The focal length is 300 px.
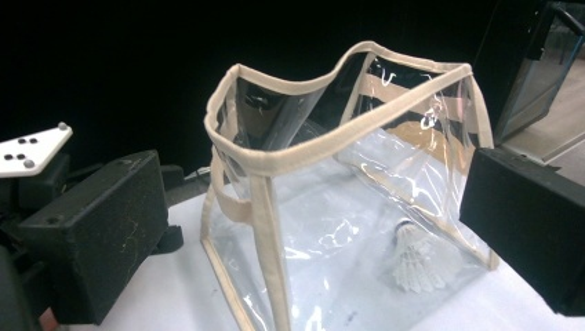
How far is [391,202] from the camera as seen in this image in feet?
1.275

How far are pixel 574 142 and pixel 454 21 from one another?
3.518 feet

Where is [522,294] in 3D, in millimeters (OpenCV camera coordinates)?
(220, 124, 284)

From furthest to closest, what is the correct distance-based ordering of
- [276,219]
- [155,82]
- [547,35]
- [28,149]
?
[547,35] > [155,82] > [28,149] > [276,219]

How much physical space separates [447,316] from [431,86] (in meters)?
0.209

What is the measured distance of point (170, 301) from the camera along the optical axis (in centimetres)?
30.0

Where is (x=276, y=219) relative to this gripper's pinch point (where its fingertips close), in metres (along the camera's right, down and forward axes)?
(-0.016, 0.019, 0.027)

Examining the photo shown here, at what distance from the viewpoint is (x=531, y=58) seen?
123.3cm

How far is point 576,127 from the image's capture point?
1723mm

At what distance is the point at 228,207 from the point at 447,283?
0.247 m

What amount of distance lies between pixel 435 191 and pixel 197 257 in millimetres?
308

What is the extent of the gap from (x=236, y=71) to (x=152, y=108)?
1.297 ft

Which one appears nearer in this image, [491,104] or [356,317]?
[356,317]

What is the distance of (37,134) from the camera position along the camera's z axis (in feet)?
0.745

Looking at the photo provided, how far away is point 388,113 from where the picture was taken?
0.170 metres

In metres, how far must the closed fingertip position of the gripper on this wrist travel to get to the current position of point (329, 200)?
0.292

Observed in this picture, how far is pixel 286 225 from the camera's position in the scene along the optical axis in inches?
14.65

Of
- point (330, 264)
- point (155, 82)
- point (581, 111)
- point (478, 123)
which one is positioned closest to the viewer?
point (478, 123)

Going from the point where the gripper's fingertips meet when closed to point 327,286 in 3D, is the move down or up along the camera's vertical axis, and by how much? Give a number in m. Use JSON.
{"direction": "down", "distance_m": 0.116}

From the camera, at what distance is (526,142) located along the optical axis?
5.348 feet

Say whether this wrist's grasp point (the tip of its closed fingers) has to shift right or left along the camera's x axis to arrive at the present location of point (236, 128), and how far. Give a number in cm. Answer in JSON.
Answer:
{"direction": "left", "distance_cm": 6.0}

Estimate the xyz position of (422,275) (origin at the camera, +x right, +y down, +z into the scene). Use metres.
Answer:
(0.134, 0.113, 0.305)

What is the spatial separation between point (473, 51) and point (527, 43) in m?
0.247

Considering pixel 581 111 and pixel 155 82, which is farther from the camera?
pixel 581 111

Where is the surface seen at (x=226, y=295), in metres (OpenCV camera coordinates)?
(-0.064, 0.129, 0.296)

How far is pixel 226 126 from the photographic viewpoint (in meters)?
0.261

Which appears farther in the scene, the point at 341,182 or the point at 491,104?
the point at 491,104
